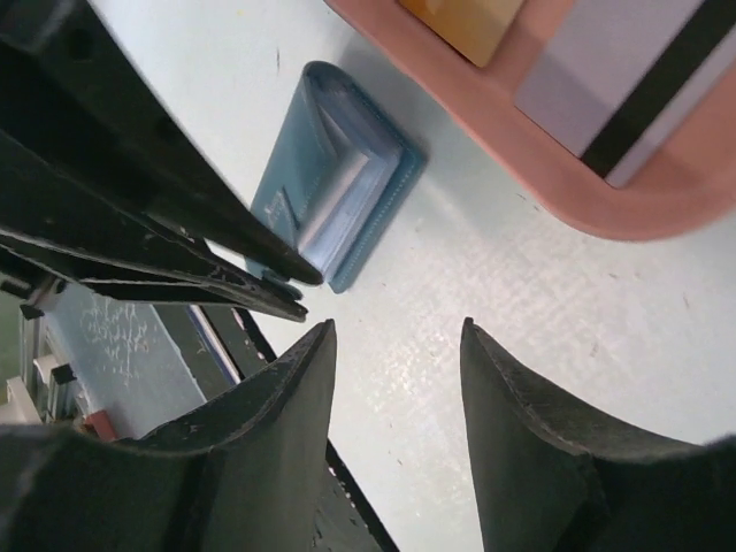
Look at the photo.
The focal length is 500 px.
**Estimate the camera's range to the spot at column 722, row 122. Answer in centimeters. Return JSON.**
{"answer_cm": 14.3}

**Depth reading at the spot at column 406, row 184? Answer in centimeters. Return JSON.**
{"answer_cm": 24.1}

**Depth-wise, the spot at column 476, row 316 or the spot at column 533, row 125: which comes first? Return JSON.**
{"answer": "spot at column 533, row 125"}

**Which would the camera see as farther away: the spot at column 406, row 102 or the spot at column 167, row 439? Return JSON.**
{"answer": "spot at column 406, row 102"}

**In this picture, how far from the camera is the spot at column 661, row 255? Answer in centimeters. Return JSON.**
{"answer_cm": 16.9}

